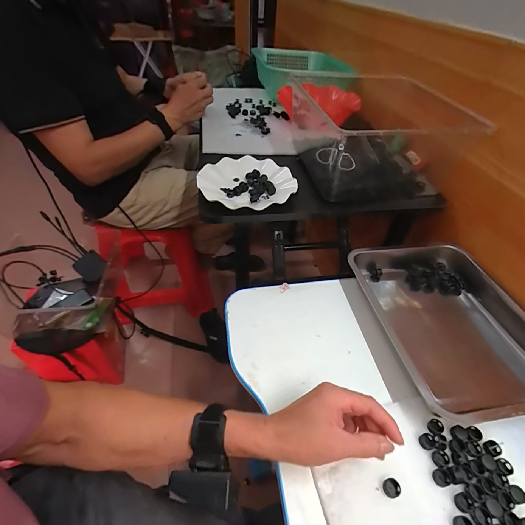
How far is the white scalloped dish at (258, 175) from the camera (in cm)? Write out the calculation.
Opposite edges: (196, 183), (297, 183)
True size: about 19.6 cm
Size in pixels = 297 - 196 = 101 px
Focal length: about 290 px
Depth = focal length * true size / size in pixels = 290 * 19.6 / 101 = 56.3 cm
